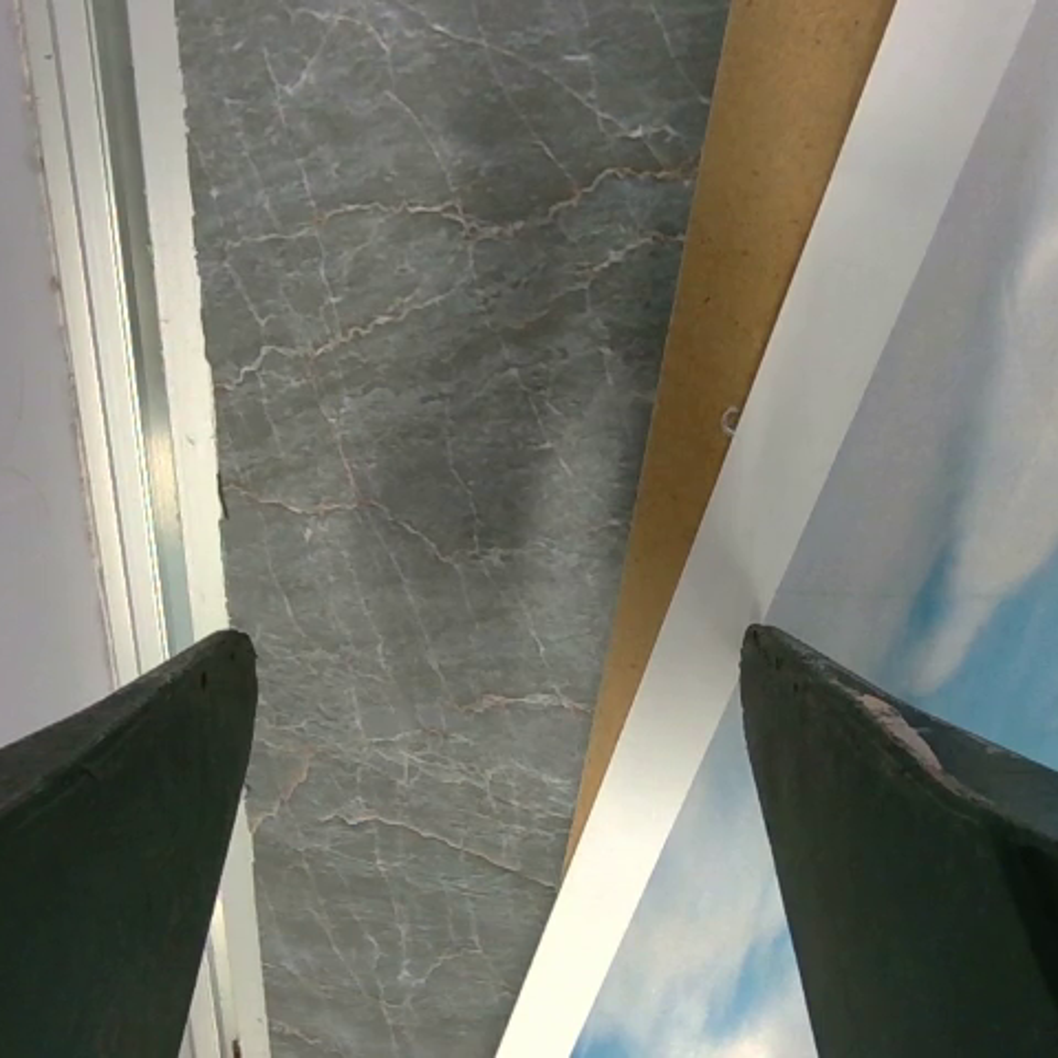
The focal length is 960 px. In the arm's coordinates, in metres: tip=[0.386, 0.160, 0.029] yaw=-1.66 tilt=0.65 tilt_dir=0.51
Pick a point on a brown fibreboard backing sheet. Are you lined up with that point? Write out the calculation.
Brown fibreboard backing sheet: at (757, 210)
Going straight down, the gripper lands at: (543, 598)
Gap right in the image ≈ 0.032 m
Gap up in the image ≈ 0.065 m
Image right, in the arm's axes = (cos(yaw), sin(yaw)) = (cos(-1.66), sin(-1.66)) = (-0.089, -0.996)
Image up, in the arm's axes = (-sin(yaw), cos(yaw)) = (0.996, -0.089)
Move = gap right · image right + gap up · image up = 0.032 · (-0.089, -0.996) + 0.065 · (0.996, -0.089) = (0.062, -0.038) m
Goal = tip + move = (0.386, 0.160) + (0.062, -0.038) = (0.448, 0.122) m
Length of the move = √(0.062² + (-0.038)²) = 0.073 m
Lined up (within 0.02 m)? 0.073 ≥ 0.02, so no
